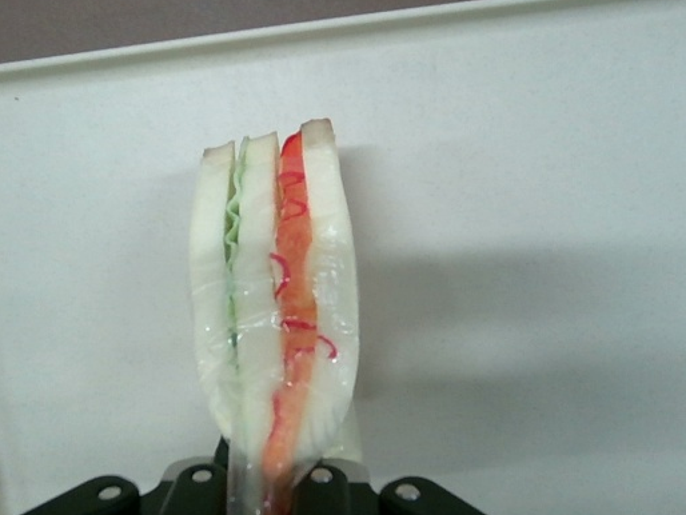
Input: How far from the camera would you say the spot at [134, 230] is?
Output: That's 22.9 centimeters.
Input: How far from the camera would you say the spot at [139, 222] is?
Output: That's 22.8 centimeters.
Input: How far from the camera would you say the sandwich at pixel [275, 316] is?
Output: That's 13.2 centimeters.
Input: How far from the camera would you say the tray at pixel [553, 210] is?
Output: That's 22.8 centimeters.
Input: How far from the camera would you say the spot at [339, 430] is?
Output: That's 12.8 centimeters.
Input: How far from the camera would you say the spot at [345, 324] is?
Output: That's 13.3 centimeters.
